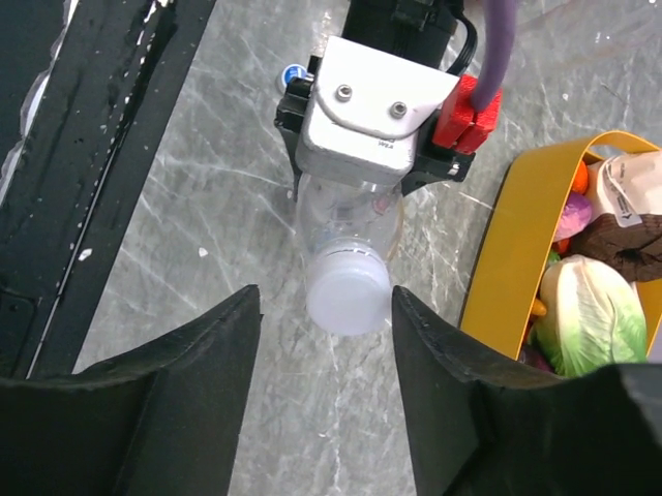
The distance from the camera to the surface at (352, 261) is 148 mm.
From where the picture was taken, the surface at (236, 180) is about 411 mm away.
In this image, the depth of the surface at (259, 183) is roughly 419 mm.
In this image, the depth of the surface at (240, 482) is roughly 462 mm.
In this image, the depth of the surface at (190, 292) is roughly 412 mm.
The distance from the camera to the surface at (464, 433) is 63 mm.
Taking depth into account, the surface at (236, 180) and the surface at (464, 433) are 382 mm apart.
